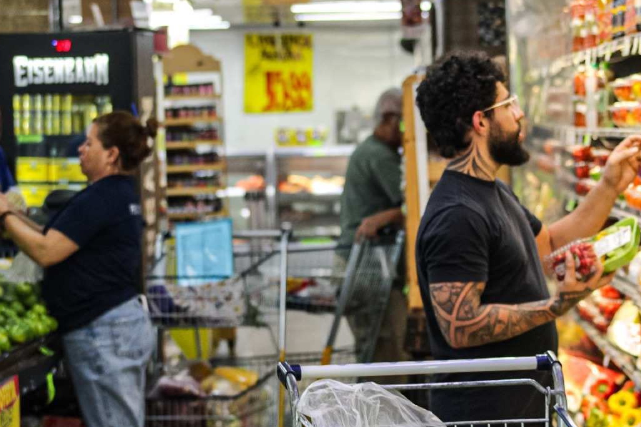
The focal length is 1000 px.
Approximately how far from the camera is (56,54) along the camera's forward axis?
5.29 meters

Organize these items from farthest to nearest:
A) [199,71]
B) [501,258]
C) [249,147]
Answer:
[249,147], [199,71], [501,258]

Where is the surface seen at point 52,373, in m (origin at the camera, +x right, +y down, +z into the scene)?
(-1.16, 0.69, 4.33)

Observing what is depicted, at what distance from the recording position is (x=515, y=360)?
227cm

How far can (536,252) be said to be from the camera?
117 inches

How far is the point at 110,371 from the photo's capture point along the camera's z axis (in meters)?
4.28

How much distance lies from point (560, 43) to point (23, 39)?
282 centimetres

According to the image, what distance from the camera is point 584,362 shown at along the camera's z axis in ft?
16.0

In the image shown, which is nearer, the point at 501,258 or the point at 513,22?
the point at 501,258

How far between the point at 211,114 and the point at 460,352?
8466mm

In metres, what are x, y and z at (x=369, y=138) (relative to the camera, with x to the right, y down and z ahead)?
(0.30, -0.47, 6.16)

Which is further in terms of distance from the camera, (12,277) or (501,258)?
(12,277)

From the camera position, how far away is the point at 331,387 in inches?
84.3

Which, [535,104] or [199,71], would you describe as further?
[199,71]

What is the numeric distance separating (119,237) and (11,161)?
4.38 ft

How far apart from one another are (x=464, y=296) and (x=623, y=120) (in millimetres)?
1863

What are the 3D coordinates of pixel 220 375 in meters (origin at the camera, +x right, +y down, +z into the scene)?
(-0.50, 0.82, 5.03)

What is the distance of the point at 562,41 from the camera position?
5070 mm

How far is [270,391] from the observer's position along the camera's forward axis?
573 centimetres

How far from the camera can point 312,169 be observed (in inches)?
511

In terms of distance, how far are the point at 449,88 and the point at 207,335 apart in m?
3.63

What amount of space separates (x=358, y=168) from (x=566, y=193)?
1.47 m

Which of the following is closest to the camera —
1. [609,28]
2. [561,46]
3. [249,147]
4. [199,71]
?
[609,28]
